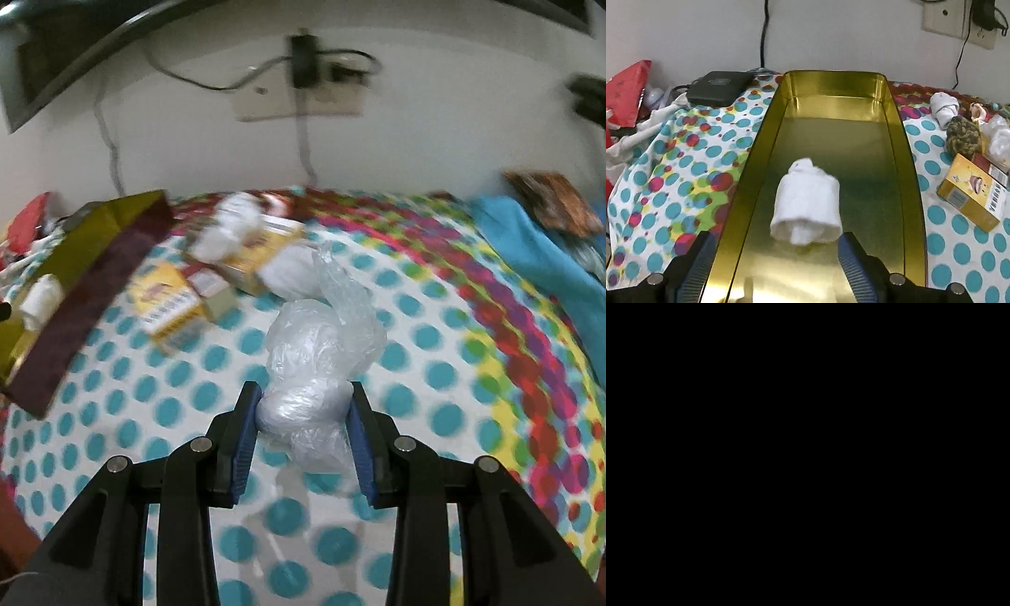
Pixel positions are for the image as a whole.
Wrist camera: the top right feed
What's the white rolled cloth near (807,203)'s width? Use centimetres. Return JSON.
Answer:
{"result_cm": 5.3}
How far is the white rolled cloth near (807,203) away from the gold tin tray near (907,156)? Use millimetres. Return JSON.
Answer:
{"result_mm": 110}
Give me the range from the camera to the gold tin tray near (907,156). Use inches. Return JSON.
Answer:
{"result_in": 7.4}
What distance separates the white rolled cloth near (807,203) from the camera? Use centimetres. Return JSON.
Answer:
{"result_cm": 17.0}
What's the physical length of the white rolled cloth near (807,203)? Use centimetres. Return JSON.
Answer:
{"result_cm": 7.6}
